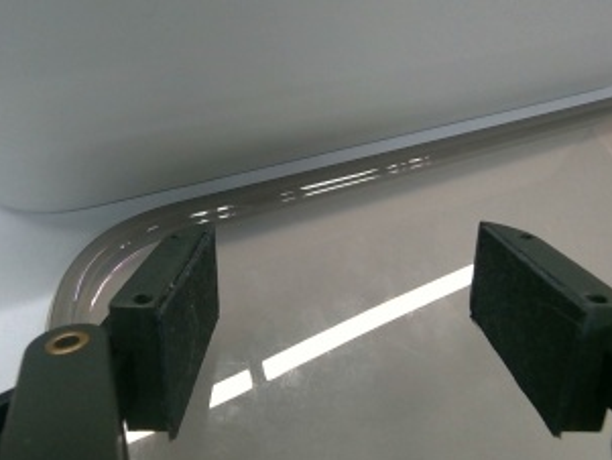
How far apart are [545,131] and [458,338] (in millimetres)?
109

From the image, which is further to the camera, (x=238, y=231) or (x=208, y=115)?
(x=238, y=231)

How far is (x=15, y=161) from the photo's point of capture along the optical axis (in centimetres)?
11.0

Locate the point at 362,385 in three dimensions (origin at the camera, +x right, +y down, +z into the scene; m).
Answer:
(0.015, 0.041, 0.118)

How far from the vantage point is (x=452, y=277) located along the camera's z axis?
0.459ft

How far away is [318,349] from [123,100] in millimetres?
81

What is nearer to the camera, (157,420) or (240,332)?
(157,420)

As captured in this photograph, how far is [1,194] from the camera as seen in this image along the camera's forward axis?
0.122 m

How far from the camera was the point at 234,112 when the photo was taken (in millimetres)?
122

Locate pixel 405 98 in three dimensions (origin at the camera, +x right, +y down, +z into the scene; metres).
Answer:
(0.033, -0.044, 0.149)

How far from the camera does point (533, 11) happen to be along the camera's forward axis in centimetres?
13.6

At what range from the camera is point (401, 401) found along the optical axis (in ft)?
0.382

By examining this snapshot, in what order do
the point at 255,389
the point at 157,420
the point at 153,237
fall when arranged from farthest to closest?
the point at 153,237 → the point at 255,389 → the point at 157,420

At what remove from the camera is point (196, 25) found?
0.095 meters

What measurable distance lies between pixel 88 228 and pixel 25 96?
4.9cm

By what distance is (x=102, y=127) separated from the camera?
109 mm

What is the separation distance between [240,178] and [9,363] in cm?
8.3

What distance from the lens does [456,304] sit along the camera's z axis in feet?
0.441

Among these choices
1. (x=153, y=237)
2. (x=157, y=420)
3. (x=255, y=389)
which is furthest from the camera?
(x=153, y=237)

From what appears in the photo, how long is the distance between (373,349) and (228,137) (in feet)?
0.242

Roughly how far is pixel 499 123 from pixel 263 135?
0.105 meters

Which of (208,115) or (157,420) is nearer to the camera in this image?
(157,420)

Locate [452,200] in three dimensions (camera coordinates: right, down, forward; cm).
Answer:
(5.2, -1.1, 15.8)
